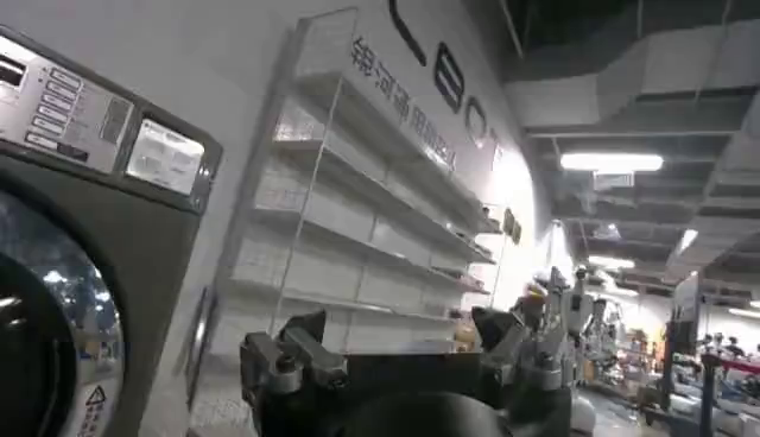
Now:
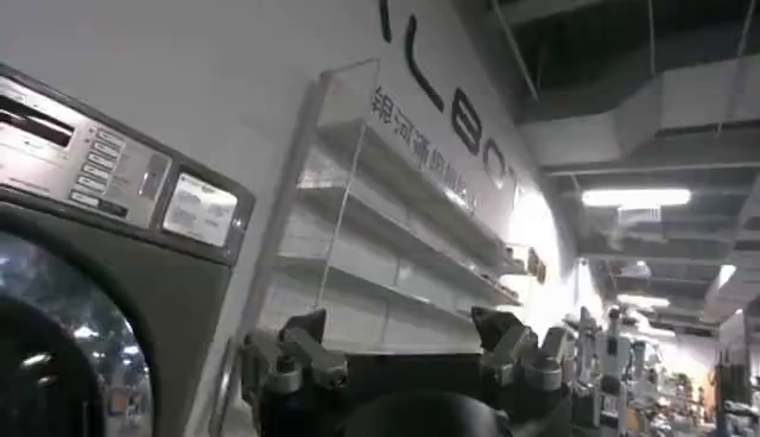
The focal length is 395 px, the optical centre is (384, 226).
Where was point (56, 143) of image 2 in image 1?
[7, 81]
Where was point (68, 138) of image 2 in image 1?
[19, 76]
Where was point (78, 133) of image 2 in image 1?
[31, 72]
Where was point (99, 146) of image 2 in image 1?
[54, 87]
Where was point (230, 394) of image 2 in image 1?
[207, 342]
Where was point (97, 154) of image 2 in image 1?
[53, 95]
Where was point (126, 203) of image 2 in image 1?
[86, 147]
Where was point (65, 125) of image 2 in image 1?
[16, 63]
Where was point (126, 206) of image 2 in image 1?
[87, 150]
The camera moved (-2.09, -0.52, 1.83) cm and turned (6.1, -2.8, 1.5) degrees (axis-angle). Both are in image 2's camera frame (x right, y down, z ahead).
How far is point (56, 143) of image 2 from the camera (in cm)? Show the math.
Match in image 1: (7, 81)
Lens distortion: small
With the camera's turn undone = (7, 81) rotated by (-6.1, 2.8, -1.5) degrees = (50, 141)
Disparity in x = 50 - 56 = -6 px, too small to triangulate
Depth: about 39.5 cm
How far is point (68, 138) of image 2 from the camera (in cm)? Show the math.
Match in image 1: (19, 76)
Lens distortion: small
With the camera's turn undone = (19, 76) rotated by (-6.1, 2.8, -1.5) degrees = (61, 136)
Disparity in x = 61 - 68 = -7 px, too small to triangulate
Depth: about 40.2 cm
